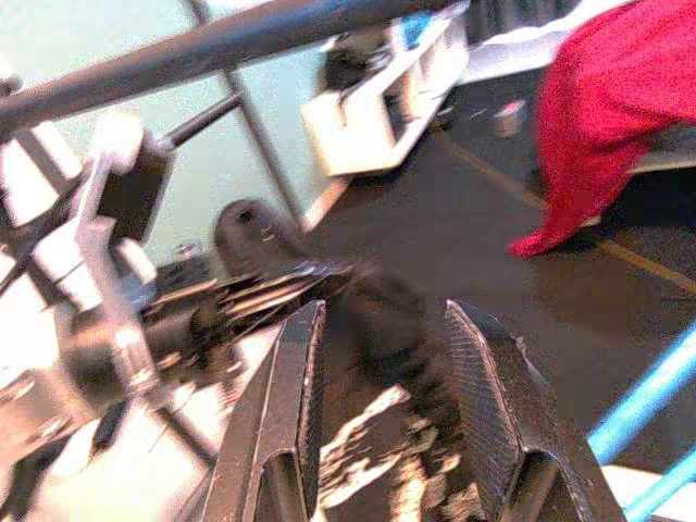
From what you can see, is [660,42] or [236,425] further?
[660,42]

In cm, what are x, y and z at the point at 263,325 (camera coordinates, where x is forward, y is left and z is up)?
(21.3, 3.9, -3.4)

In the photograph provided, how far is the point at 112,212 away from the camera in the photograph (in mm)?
199

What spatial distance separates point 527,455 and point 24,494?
3.326 feet

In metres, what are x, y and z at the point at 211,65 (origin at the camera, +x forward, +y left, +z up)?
(0.168, 0.050, 0.072)

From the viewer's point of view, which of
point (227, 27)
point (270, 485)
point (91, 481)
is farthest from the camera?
point (91, 481)

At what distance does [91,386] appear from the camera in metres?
0.192

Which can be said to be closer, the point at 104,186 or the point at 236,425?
the point at 236,425

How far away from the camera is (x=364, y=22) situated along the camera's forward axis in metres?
0.139

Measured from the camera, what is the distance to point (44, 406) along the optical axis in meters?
0.189

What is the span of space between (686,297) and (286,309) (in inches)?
46.16

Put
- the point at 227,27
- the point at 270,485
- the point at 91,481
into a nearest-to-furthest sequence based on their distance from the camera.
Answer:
1. the point at 270,485
2. the point at 227,27
3. the point at 91,481

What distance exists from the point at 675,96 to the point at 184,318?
1.193m

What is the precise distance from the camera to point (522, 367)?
0.269 ft

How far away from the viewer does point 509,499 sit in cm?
7.0

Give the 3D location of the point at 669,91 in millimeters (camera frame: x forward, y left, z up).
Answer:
(989, -737, 369)

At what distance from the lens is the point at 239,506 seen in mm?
63

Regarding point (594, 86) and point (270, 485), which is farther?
point (594, 86)

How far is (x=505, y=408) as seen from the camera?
7.4cm

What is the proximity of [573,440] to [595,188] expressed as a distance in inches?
47.21

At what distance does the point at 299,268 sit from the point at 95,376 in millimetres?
104

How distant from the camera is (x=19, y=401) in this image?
0.608ft

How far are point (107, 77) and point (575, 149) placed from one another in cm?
115.2
